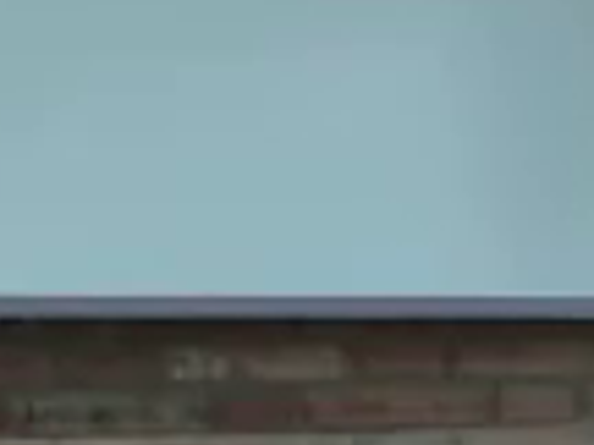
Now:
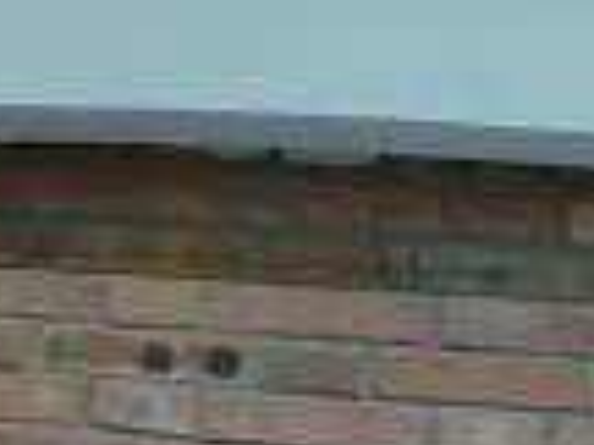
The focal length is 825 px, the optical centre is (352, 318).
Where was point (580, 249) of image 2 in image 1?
[179, 386]
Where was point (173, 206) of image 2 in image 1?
out of view
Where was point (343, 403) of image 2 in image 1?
out of view
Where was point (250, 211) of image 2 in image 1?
out of view
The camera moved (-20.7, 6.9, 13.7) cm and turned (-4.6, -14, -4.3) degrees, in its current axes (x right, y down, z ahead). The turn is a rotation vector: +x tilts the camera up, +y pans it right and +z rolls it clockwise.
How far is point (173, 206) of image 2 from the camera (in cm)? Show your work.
Match in image 1: out of view, so can't triangulate
Estimated depth ≈ 87.3 cm
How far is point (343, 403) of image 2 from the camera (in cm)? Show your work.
Match in image 1: out of view, so can't triangulate
Estimated depth ≈ 82.8 cm
